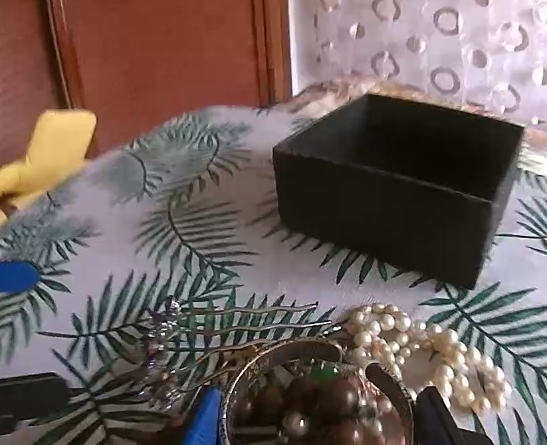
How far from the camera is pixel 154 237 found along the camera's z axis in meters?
0.277

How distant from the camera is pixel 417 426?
0.100 m

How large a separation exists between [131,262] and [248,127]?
0.732 ft

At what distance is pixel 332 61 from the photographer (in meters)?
2.199

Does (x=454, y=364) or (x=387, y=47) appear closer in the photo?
(x=454, y=364)

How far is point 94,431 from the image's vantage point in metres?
0.156

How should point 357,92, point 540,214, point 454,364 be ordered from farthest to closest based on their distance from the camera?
point 357,92, point 540,214, point 454,364

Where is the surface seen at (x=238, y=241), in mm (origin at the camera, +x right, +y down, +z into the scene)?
(-22, 12, 260)

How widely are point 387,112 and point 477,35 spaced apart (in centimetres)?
180.6

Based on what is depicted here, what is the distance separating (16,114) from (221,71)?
0.647 m

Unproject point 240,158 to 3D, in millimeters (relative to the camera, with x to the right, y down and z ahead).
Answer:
(-30, -58, 366)

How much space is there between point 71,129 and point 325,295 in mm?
574

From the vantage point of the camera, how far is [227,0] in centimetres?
114.0

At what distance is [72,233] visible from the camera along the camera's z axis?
30.1 centimetres

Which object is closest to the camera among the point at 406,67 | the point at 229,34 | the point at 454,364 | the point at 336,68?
the point at 454,364

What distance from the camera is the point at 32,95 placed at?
780 mm

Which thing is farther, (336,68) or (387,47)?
(336,68)

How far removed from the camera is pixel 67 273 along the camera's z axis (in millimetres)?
257

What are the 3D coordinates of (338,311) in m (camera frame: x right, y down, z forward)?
(0.032, 0.044, 0.200)

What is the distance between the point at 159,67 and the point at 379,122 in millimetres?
889

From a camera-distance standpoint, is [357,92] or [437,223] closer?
[437,223]

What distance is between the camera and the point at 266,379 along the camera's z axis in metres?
0.155

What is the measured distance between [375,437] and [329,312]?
75 mm
